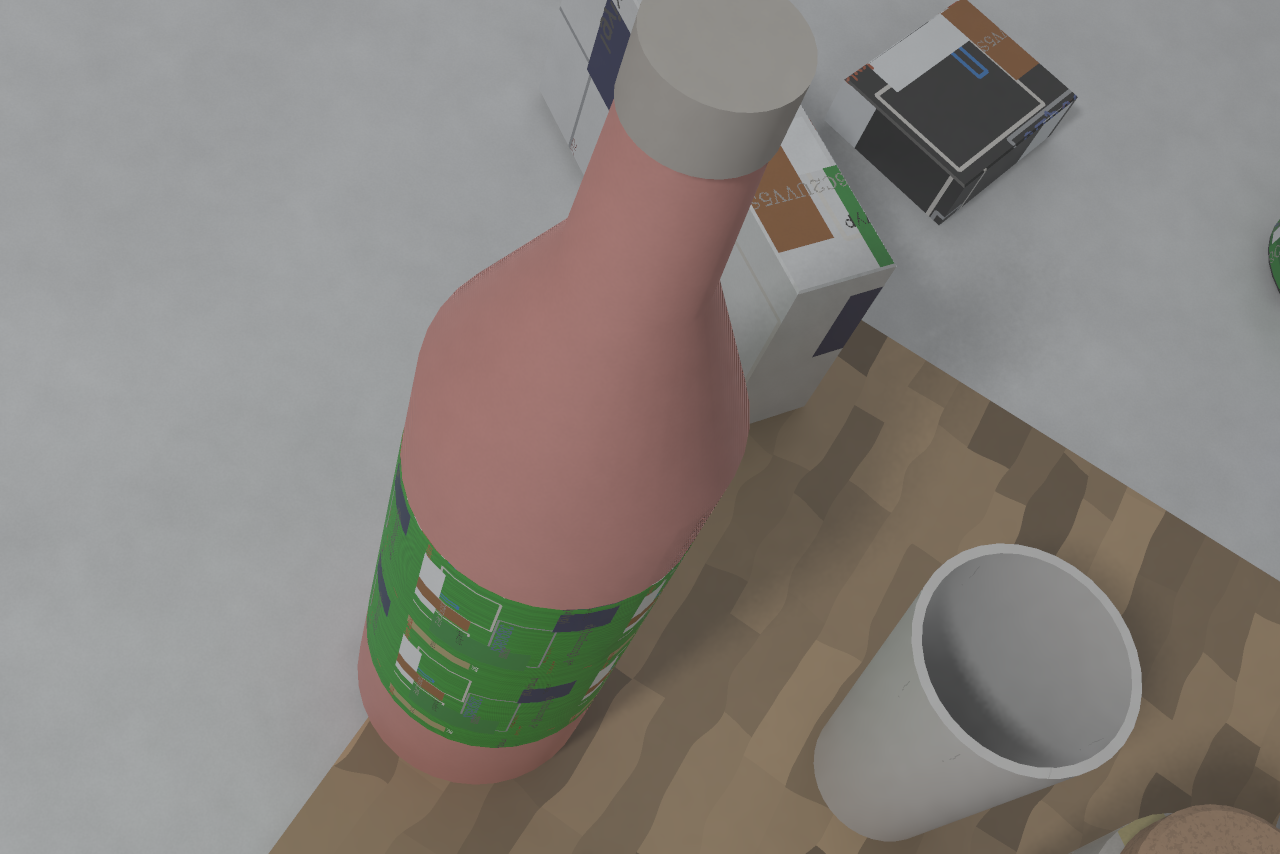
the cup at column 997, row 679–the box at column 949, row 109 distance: 261 millimeters
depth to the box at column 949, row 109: 635 millimeters
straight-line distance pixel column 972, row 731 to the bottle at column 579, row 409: 254 millimeters
